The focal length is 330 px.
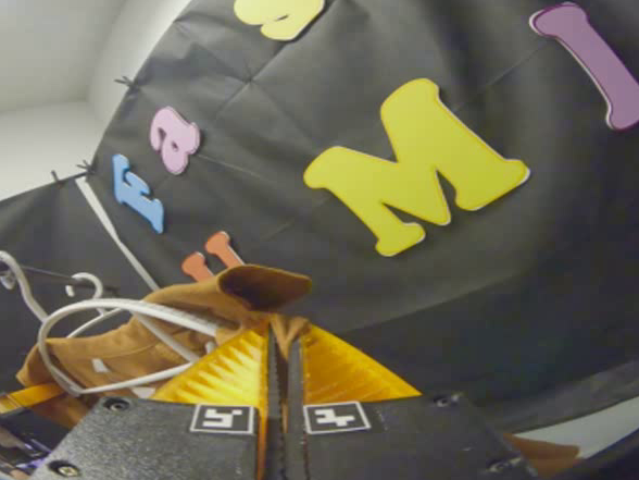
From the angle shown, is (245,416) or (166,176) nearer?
(245,416)

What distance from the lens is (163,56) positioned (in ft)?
2.367

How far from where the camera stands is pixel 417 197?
1.979 ft

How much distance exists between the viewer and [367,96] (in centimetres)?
54.9

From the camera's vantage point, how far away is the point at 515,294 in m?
0.580

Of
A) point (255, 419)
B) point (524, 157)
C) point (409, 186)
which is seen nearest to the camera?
point (255, 419)

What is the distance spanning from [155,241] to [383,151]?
0.947 metres

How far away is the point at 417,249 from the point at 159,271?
104.8cm

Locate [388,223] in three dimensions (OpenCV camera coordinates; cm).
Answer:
(14.1, -3.6, 66.1)

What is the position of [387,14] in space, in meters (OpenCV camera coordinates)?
(0.141, -0.449, 0.437)

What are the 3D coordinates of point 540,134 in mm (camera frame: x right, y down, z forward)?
(386, -191, 423)

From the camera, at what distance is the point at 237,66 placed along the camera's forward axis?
2.102 ft

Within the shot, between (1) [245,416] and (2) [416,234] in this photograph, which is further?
(2) [416,234]

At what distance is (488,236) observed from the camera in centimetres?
56.4

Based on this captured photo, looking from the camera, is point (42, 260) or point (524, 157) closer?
point (524, 157)

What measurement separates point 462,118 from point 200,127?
2.097 ft

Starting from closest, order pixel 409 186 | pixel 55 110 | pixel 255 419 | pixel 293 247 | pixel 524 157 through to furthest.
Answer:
pixel 255 419 → pixel 524 157 → pixel 409 186 → pixel 293 247 → pixel 55 110

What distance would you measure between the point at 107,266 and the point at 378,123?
1231 mm

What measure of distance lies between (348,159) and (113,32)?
155.3 cm

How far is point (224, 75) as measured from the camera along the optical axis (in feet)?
2.189

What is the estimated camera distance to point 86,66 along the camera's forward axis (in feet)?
4.175

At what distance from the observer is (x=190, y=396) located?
8.5 centimetres

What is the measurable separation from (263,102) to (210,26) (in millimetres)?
300
